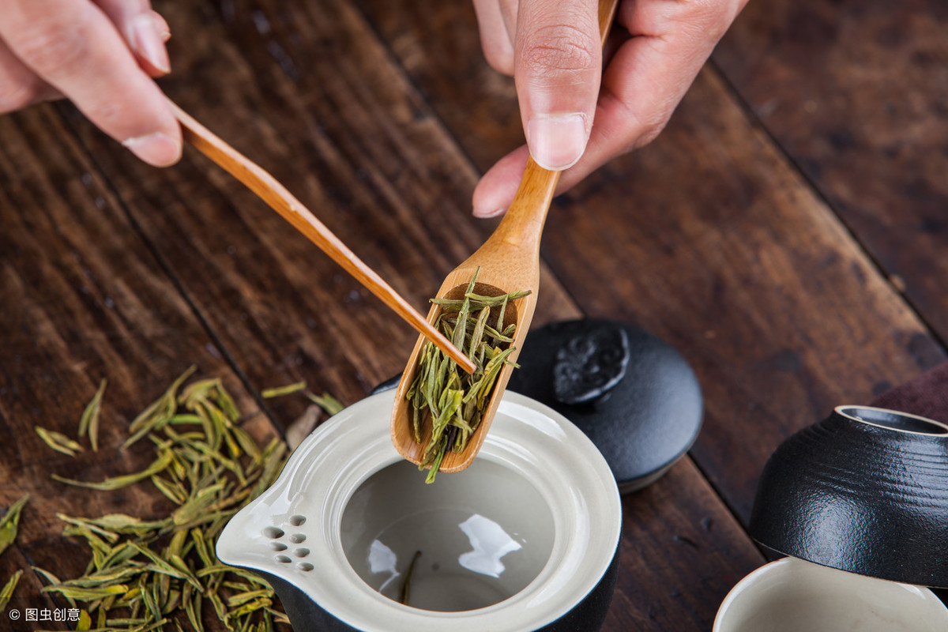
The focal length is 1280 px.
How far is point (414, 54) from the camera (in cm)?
47.8
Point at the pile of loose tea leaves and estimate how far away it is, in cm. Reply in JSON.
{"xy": [452, 383], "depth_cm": 32.8}
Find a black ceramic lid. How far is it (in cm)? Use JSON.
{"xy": [615, 393], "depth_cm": 37.0}
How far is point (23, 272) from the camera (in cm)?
41.0
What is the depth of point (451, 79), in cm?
47.4
